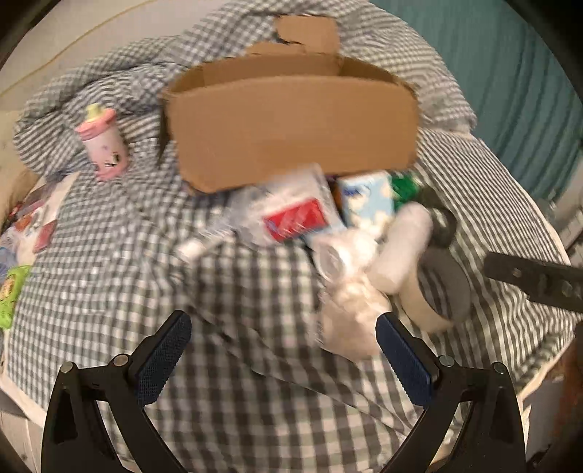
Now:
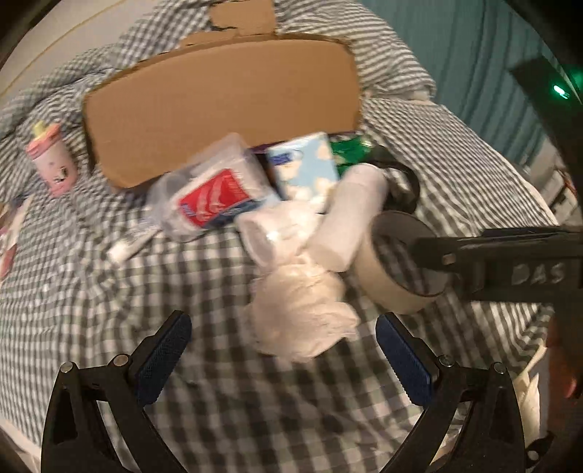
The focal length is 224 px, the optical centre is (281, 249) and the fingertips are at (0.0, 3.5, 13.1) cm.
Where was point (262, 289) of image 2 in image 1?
[332, 301]
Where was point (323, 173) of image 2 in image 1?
[383, 208]
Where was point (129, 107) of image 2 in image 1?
[215, 117]
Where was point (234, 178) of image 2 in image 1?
[318, 206]
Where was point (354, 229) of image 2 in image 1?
[404, 260]
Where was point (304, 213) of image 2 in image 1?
[367, 241]
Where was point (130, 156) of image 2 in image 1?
[212, 163]
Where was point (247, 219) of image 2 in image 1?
[322, 241]
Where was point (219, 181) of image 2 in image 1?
[307, 208]
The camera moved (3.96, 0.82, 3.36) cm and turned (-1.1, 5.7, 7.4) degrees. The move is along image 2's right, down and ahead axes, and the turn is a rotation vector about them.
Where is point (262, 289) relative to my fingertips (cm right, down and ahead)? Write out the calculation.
Same point in image 1: (332, 301)
Lens distortion: small
Corrected for the turn = (332, 301) rotated by (1.1, -5.7, -7.4) degrees = (315, 290)
Disparity in x = 315 − 262 = 53 px
Pixels from centre = 315 − 281 = 34 px
Depth = (focal length × move right − pixels from centre × move ahead) ÷ disparity = (224 × 3.96 − 34 × 3.36) ÷ 53 = (887.04 − 114.24) ÷ 53 = 772.8 ÷ 53 = 14.6 cm
Right of the camera = (x − centre x) × depth ÷ focal length = (262 − 281) × 14.6 ÷ 224 = -1.2 cm
Down from the camera = (y − centre y) × depth ÷ focal length = (289 − 249) × 14.6 ÷ 224 = 2.6 cm
From the fingertips = (right, down, depth) − fingertips = (-1.2, 2.6, 14.6) − (0.0, 3.5, 13.1) = (-1.2, -0.9, 1.5) cm
Between the fingers? no
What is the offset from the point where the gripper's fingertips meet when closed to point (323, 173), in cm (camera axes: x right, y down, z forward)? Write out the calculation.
Same point in image 1: (383, 208)
Lens distortion: too large to triangulate
Estimated depth ≈ 18.4 cm
Right of the camera ≈ 3.6 cm
Down from the camera ≈ -6.6 cm
From the fingertips = (right, down, depth) − fingertips = (3.6, -6.6, 18.4) − (0.0, 3.5, 13.1) = (3.6, -10.1, 5.3) cm
Between the fingers? no
